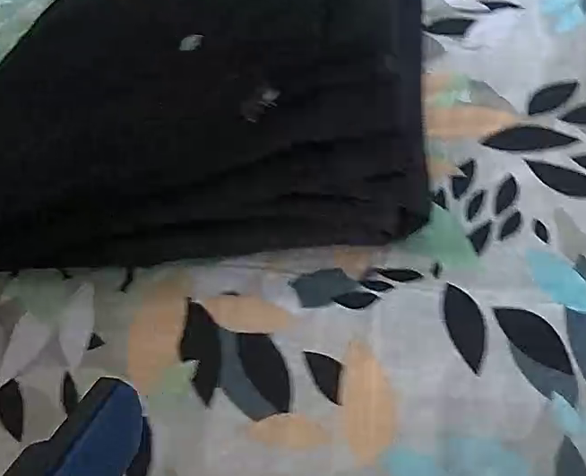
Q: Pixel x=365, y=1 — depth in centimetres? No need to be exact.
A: Around 23 cm.
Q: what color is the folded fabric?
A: It's black.
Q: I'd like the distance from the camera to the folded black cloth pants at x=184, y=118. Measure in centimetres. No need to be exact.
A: I'd say 23 cm.
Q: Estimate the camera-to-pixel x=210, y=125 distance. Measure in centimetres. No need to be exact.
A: It's roughly 22 cm from the lens.
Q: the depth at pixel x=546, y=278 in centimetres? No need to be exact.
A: I'd estimate 20 cm.
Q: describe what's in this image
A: A folded dark piece of fabric lies on a light cloth printed with colorful leaves, with part of a blue and black object poking in at the bottom left corner.
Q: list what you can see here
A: folded dark fabric, leaf-print cloth, blue and black object at the edge
